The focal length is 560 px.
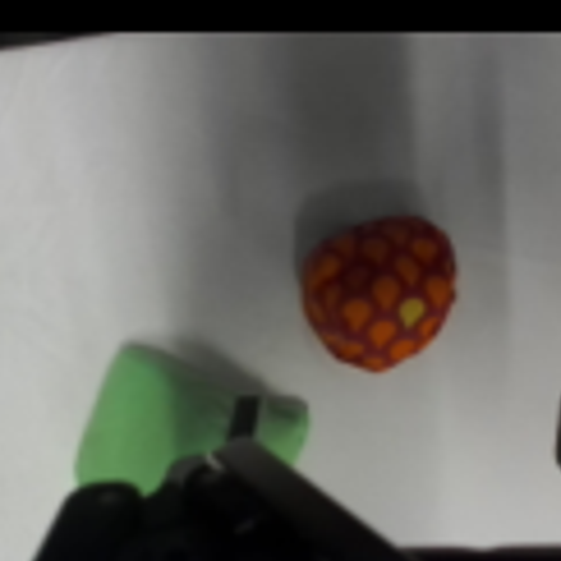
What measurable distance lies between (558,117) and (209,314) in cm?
18.5

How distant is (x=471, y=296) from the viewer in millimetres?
266

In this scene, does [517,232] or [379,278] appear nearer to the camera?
[379,278]

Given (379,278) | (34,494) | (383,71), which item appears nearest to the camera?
(379,278)

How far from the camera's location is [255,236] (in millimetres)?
262

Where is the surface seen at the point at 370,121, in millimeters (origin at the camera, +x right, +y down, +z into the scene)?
(41, -71, 256)

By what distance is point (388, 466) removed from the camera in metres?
0.276

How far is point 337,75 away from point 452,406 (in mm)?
167

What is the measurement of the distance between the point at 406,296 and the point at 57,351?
6.57 inches

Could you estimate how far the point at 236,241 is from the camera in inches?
10.31

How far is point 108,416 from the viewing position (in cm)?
25.3

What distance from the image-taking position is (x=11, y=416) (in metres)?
0.271

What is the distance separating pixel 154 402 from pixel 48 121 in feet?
0.433

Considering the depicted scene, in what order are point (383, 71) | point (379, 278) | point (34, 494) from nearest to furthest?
point (379, 278), point (383, 71), point (34, 494)

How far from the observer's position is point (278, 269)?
26.4 cm

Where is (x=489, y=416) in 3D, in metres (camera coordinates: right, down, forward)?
(0.106, 0.069, 0.273)

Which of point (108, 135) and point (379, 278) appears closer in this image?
point (379, 278)

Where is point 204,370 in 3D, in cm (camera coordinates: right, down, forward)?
(-3.7, 4.4, 26.9)

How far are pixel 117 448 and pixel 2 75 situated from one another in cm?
17.0

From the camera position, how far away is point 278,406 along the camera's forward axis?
0.869 feet

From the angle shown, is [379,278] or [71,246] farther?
[71,246]

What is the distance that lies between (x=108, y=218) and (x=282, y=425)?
12.5cm

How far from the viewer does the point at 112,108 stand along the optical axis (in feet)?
0.835
